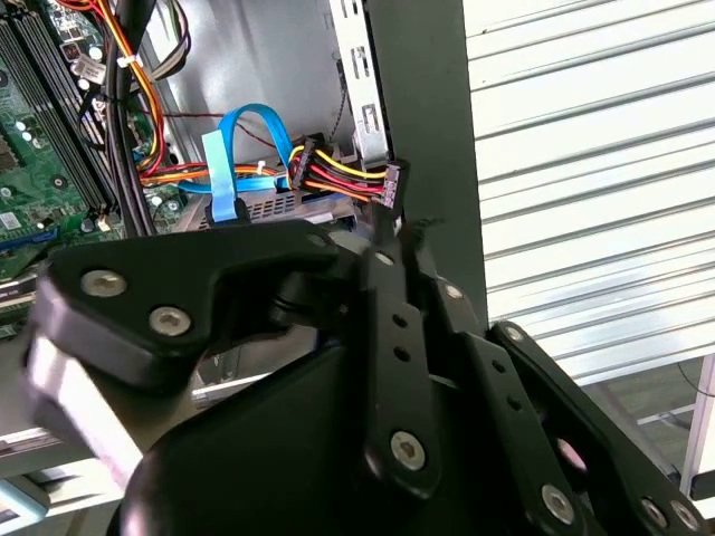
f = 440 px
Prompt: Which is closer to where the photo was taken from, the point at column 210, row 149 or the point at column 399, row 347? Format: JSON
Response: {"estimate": "point at column 399, row 347"}

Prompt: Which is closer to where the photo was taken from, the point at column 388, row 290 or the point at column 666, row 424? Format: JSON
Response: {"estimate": "point at column 388, row 290"}

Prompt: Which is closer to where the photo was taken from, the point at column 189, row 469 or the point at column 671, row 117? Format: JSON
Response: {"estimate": "point at column 189, row 469"}

